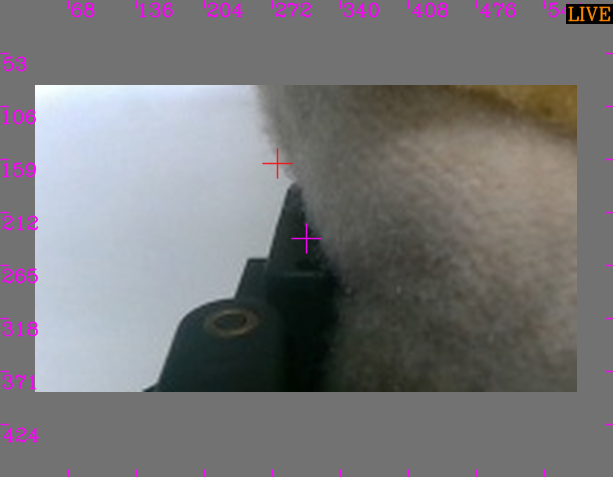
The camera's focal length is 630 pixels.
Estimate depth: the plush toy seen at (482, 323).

6.2 cm.

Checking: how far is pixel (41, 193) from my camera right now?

23.3 cm.

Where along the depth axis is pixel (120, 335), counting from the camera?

23.4 cm.

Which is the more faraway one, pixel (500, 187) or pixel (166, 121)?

Pixel (166, 121).

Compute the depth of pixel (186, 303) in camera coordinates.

23.9 cm.

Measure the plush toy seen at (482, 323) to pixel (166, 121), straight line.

20.2 cm.

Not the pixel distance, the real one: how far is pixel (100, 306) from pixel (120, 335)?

1.3 cm.

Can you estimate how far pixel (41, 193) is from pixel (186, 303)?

6.4 cm.

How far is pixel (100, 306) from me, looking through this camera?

23.3 cm.

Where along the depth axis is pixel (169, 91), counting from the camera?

24.5 cm.

